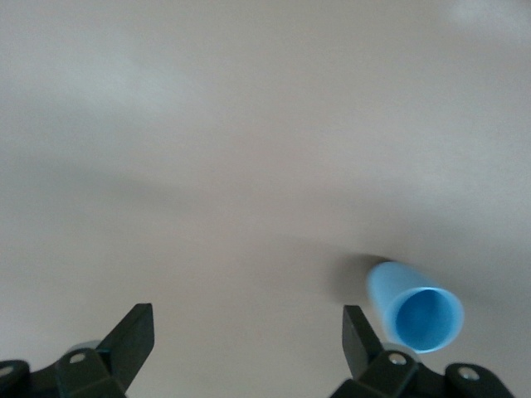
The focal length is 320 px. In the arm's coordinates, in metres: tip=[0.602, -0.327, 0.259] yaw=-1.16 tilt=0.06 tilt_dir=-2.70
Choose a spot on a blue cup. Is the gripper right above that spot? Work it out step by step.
Blue cup: at (419, 308)
Spot straight below the gripper: (260, 219)
Gap right in the image ≈ 0.192 m
Gap up in the image ≈ -0.102 m
Image right, in the arm's axes = (cos(yaw), sin(yaw)) = (cos(-1.16), sin(-1.16)) = (0.399, -0.917)
Image up, in the arm's axes = (-sin(yaw), cos(yaw)) = (0.917, 0.399)
Move = gap right × image right + gap up × image up = 0.192 × (0.399, -0.917) + (-0.102) × (0.917, 0.399) = (-0.017, -0.217) m
Target = tip + move = (0.602, -0.327) + (-0.017, -0.217) = (0.585, -0.544) m
Length of the move = √((-0.017)² + (-0.217)²) = 0.218 m
Lined up (within 0.02 m)? 0.218 ≥ 0.02, so no
